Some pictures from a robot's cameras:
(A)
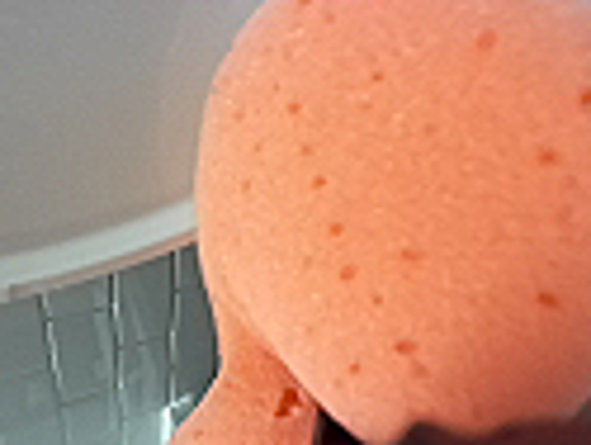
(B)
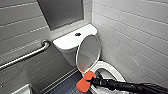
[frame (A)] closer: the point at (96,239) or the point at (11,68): The point at (11,68)
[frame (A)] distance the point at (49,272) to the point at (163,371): 53 centimeters
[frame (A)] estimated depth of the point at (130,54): 16 centimeters
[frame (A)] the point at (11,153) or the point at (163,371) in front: The point at (11,153)
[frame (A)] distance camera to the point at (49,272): 16 centimeters
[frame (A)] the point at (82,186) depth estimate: 17 centimeters
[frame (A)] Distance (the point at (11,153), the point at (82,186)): 3 centimeters
